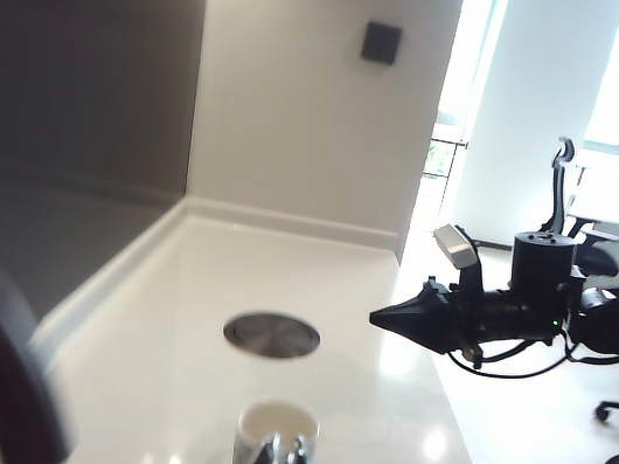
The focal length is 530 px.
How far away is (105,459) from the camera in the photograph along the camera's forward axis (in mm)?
597

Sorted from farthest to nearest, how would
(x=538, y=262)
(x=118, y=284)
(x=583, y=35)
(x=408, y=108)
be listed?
(x=583, y=35)
(x=408, y=108)
(x=118, y=284)
(x=538, y=262)

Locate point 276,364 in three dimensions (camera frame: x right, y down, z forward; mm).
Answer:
(-52, 208, 834)

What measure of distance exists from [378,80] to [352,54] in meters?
0.091

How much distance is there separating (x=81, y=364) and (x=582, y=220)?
3335 millimetres

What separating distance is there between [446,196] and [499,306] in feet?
13.049

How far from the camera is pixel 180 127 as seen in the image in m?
1.280

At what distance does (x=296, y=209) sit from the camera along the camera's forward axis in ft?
4.739

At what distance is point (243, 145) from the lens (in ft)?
4.599

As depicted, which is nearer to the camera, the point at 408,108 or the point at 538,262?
the point at 538,262

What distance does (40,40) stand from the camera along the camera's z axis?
0.632m

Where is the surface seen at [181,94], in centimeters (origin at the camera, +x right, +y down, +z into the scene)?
(-29.1, -31.5, 124.3)

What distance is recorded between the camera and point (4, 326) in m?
0.170

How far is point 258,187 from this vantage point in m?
1.432

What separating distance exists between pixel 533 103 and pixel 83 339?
405.0 centimetres

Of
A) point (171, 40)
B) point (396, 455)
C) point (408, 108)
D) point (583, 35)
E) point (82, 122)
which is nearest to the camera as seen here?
point (396, 455)

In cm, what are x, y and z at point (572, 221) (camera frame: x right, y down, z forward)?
(171.4, -6.9, 338.5)

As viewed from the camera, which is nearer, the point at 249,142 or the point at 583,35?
the point at 249,142

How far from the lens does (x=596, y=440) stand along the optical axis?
2.089 metres

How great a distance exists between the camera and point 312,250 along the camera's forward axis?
4.538 feet

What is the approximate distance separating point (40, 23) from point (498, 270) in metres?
3.655

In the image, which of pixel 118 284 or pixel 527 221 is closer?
pixel 118 284

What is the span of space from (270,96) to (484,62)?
3222mm
